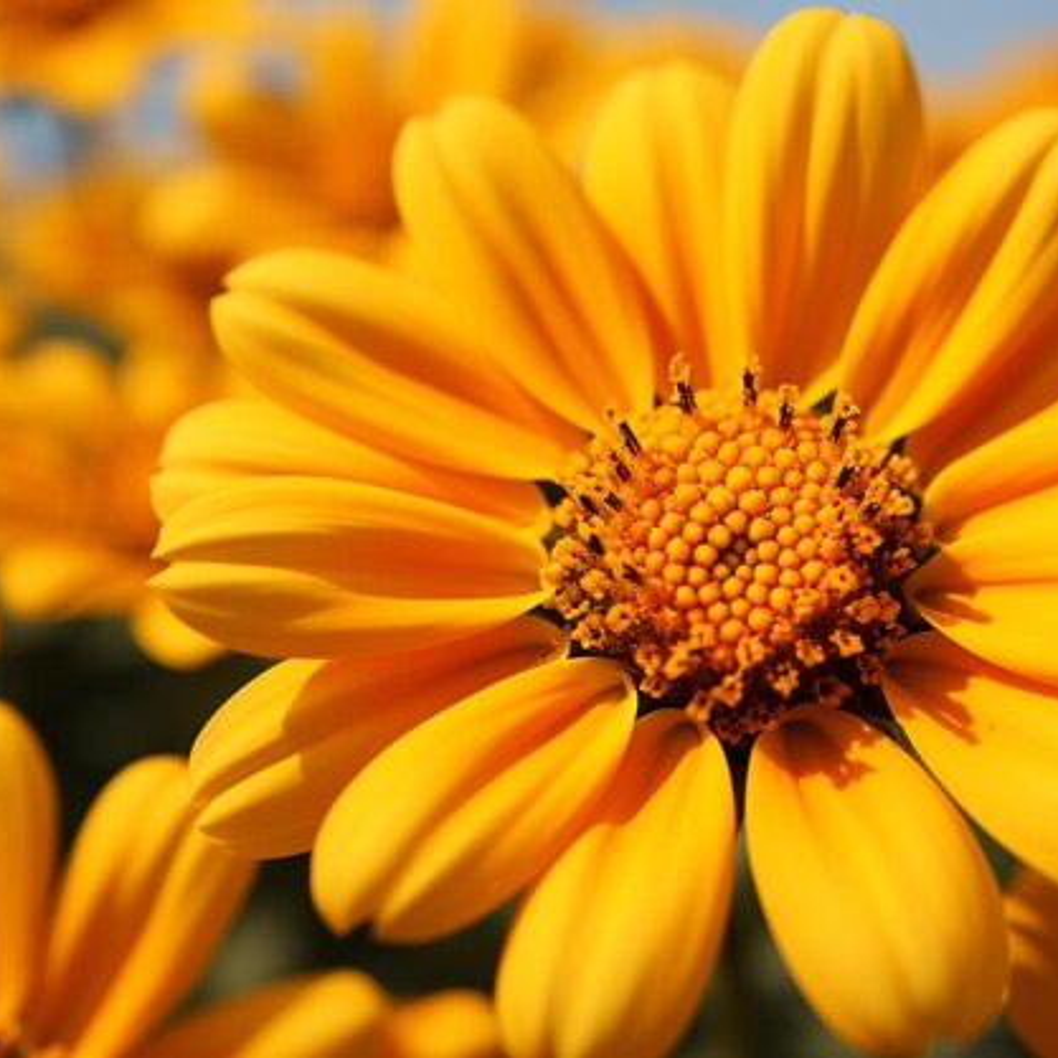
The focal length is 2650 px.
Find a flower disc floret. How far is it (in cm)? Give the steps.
Pixel: (739, 554)
Endpoints: (556, 534), (912, 569)
Size in the image = √((912 − 556)² + (569 − 534)²) = 358 px
True size ≈ 2.0 cm
Distance from the camera = focal length × true size / size in the image = 2650 × 2.0 / 358 = 14.8 cm
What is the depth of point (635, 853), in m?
0.129
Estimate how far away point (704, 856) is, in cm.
12.9
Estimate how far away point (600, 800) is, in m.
0.136
